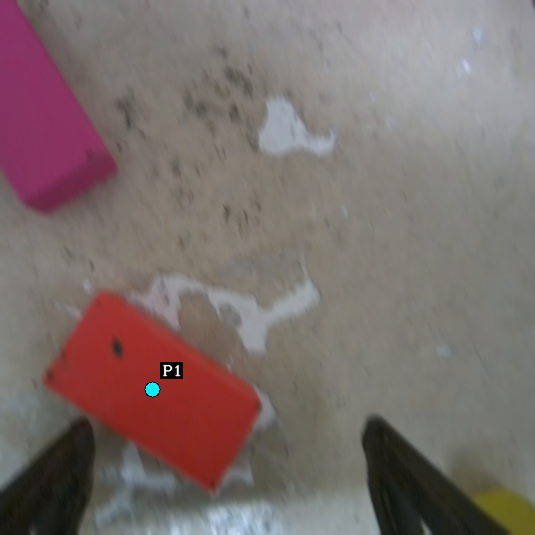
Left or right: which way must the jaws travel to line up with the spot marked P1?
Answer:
It's left for the spot marked P1.
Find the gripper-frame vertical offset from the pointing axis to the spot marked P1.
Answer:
Just 1.7 cm up.
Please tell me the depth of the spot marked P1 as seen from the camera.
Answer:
It's roughly 8.9 cm from the lens.
